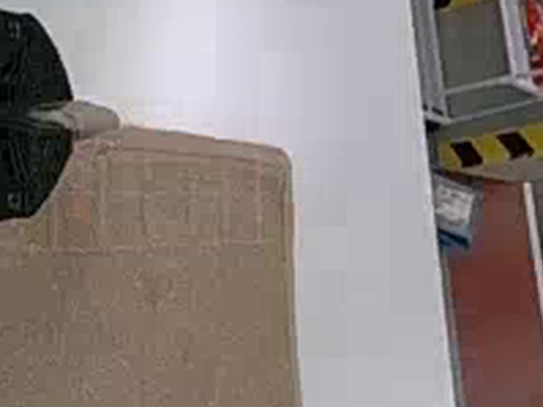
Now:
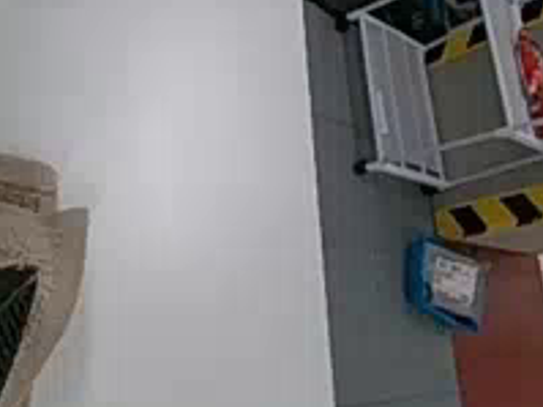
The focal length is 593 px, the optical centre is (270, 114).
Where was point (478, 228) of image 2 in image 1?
[475, 160]
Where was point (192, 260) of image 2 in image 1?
[369, 199]
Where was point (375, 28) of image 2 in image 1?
out of view
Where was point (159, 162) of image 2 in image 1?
[350, 140]
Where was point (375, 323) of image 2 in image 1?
hidden
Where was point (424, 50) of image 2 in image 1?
out of view
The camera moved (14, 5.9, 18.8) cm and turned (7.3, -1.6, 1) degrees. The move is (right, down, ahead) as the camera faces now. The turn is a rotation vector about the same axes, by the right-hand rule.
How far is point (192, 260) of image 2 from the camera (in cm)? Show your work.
Match in image 1: (369, 199)
Lens distortion: small
Corrected for the turn = (369, 199) rotated by (-7.3, 1.6, -1) degrees = (391, 277)
Parallax in x = 391 - 192 = 199 px
Pixels from centre = 391 - 270 = 121 px
Depth = (focal length * move right - pixels from centre * move ahead) / parallax = (593 * 14 - 121 * 18.8) / 199 = (8302 - 2274.8) / 199 = 6027.2 / 199 = 30.3 cm
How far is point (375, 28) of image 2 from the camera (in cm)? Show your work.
Match in image 1: out of view, so can't triangulate
Estimated depth: about 202.0 cm
